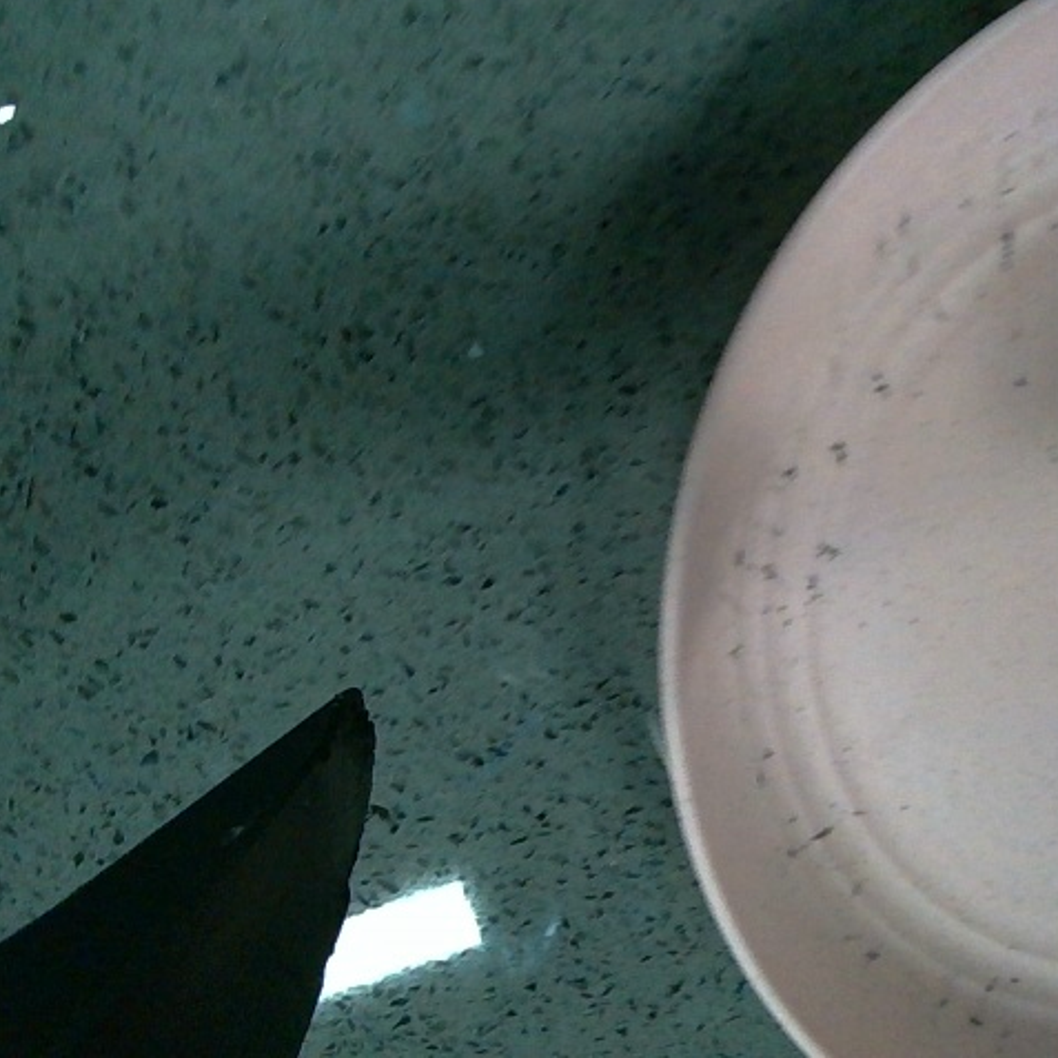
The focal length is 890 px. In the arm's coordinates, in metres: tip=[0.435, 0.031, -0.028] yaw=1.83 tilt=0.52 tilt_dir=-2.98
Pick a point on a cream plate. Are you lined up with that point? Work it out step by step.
Cream plate: pixel (1028, 464)
Going straight down, the gripper lands at: (698, 675)
Gap right in the picture ≈ 0.063 m
Gap up in the picture ≈ 0.036 m
Picture right, in the arm's axes = (cos(yaw), sin(yaw)) = (cos(1.83), sin(1.83)) = (-0.256, 0.967)
Picture up, in the arm's axes = (-sin(yaw), cos(yaw)) = (-0.967, -0.256)
Move = gap right × picture right + gap up × picture up = 0.063 × (-0.256, 0.967) + 0.036 × (-0.967, -0.256) = (-0.051, 0.052) m
Target = tip + move = (0.435, 0.031) + (-0.051, 0.052) = (0.384, 0.083) m
Length of the move = √((-0.051)² + 0.052²) = 0.073 m
Lined up (within 0.02 m)? 0.073 ≥ 0.02, so no
